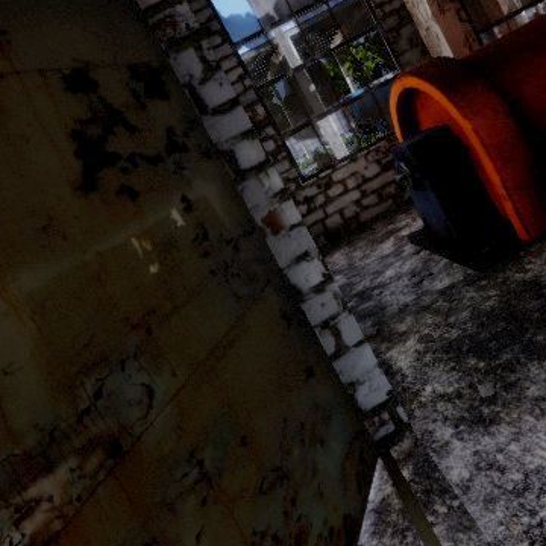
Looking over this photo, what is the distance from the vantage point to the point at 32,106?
2.10 m

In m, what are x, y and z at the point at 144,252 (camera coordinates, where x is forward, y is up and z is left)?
(2.43, 0.12, 0.64)

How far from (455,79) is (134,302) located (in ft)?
15.2

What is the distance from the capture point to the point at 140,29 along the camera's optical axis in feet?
9.60

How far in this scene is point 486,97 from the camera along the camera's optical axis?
508 centimetres

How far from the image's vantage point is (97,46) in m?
2.55

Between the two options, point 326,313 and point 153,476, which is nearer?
point 153,476

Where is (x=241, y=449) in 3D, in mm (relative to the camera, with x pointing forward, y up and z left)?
(2620, -853, 158)

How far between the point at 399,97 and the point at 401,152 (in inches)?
36.4

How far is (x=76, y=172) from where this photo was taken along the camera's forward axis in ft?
7.24

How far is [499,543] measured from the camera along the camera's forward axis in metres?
2.79

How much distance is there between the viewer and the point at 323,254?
959 centimetres

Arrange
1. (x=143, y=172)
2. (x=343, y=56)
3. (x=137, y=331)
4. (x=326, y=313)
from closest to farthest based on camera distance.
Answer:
(x=137, y=331)
(x=143, y=172)
(x=326, y=313)
(x=343, y=56)

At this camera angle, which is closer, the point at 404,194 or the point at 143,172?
the point at 143,172

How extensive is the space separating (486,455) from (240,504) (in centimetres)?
172

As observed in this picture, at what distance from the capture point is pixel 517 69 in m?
5.31

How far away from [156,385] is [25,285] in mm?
737

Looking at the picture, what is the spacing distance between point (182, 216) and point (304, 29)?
27455 millimetres

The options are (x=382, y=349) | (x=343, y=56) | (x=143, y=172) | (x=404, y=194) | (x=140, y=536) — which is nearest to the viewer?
(x=140, y=536)

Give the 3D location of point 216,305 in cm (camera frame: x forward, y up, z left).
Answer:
(277, -16, 32)

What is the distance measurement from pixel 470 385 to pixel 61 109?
3.52 m

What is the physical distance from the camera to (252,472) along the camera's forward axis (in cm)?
264

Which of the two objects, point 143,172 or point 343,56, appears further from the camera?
point 343,56
